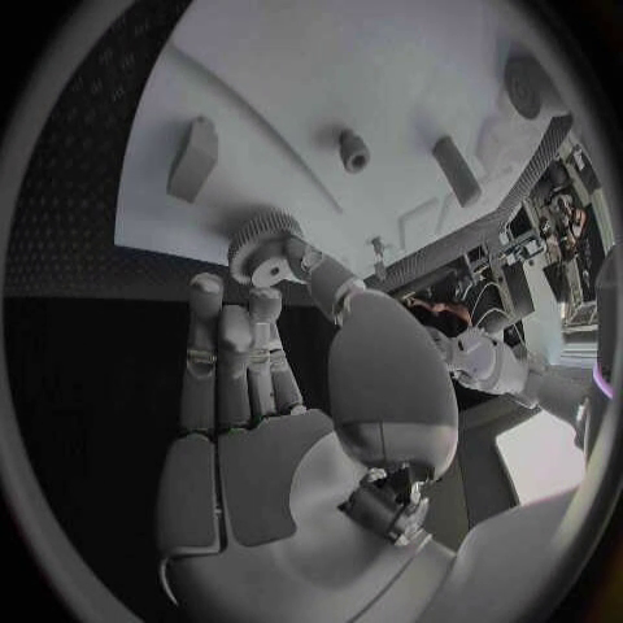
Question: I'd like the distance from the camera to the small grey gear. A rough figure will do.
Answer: Roughly 11 centimetres from the viewpoint.

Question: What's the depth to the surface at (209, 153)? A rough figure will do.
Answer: That's 5 centimetres.

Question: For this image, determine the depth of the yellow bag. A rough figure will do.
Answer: This photo doesn't show any yellow bag.

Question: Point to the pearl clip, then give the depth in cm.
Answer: There isn't a pearl clip in this view.

